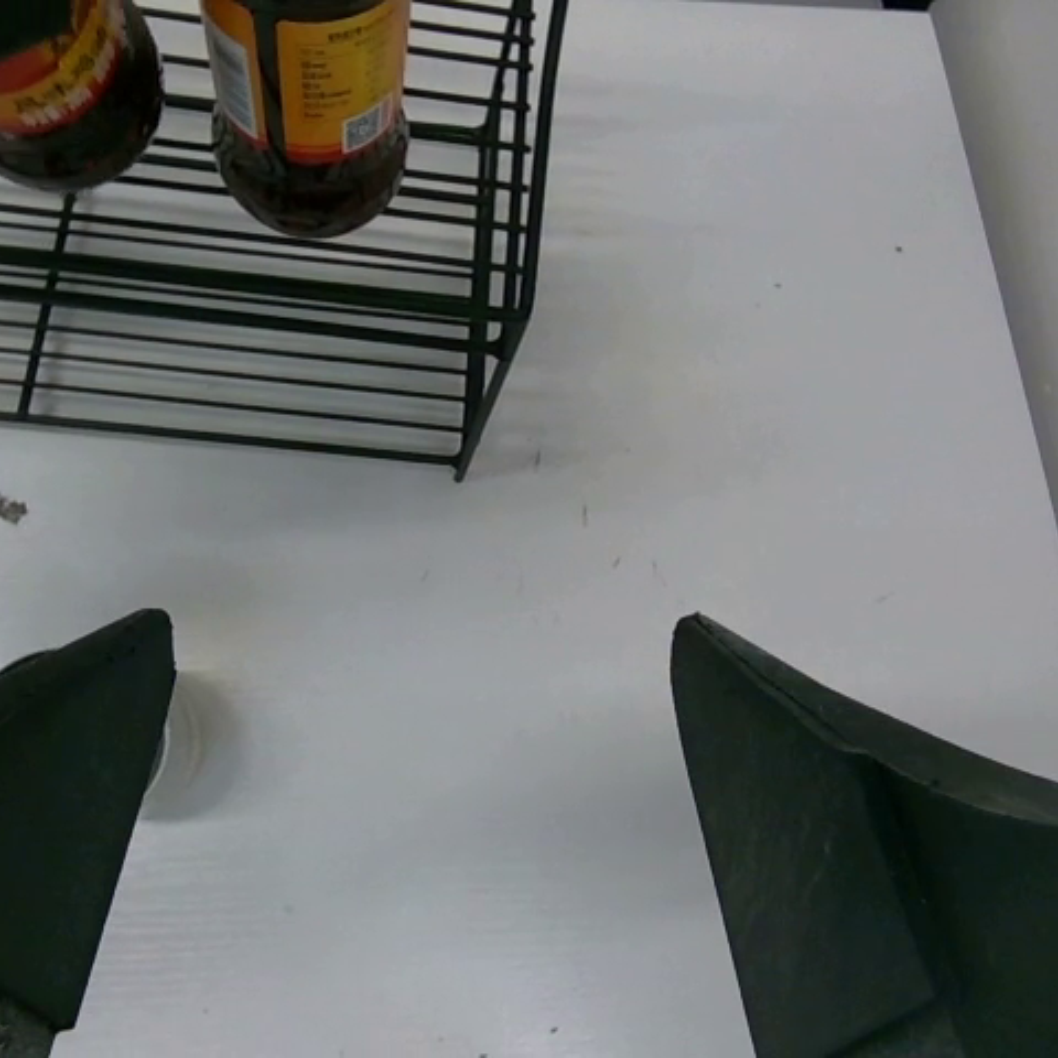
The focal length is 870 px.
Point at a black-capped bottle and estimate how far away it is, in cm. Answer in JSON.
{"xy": [307, 71], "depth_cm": 22.7}
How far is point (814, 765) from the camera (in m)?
0.089
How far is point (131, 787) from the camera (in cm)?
13.2
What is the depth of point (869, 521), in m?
0.458
